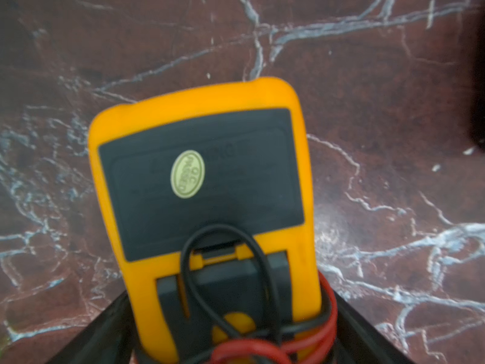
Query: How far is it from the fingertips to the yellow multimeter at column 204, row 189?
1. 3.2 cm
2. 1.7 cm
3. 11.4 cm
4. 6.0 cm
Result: 4
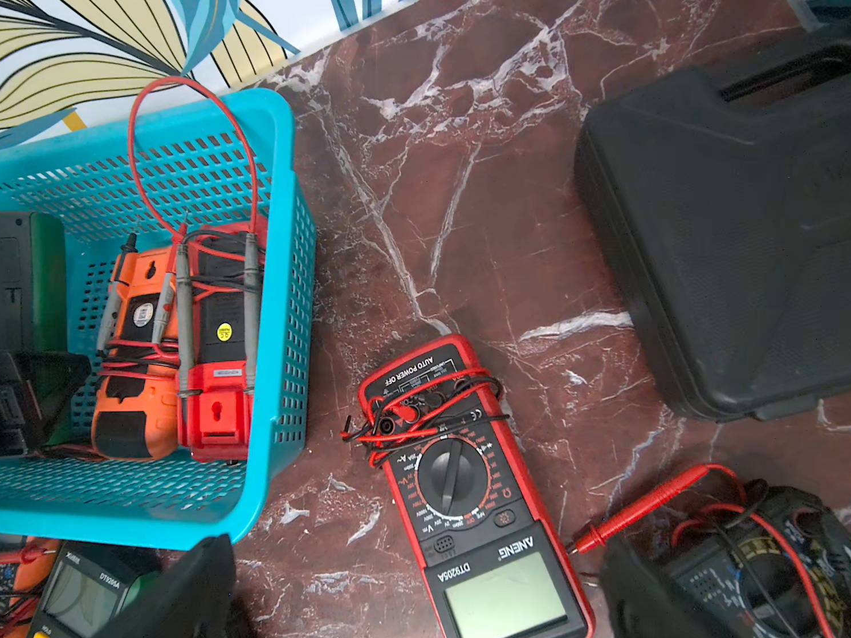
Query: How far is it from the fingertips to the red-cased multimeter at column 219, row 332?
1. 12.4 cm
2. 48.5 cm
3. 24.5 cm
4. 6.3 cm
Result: 3
